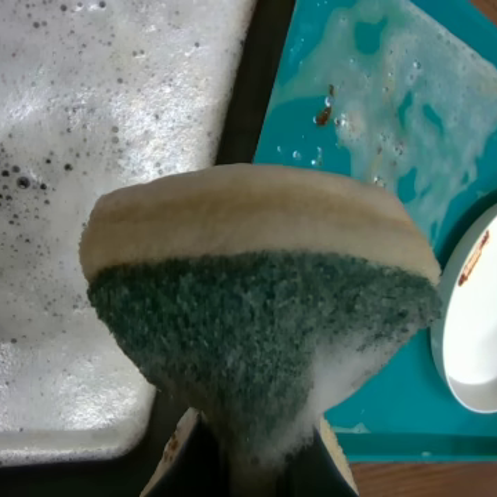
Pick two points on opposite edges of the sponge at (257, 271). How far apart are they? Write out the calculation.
Physical size: about 4.9 cm
Opposite edges: (182, 174), (352, 394)
Size in the image = sqrt((352 - 182)^2 + (394 - 174)^2) = 278 px
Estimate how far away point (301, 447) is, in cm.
6.6
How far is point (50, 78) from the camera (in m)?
0.18
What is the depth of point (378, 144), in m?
0.28
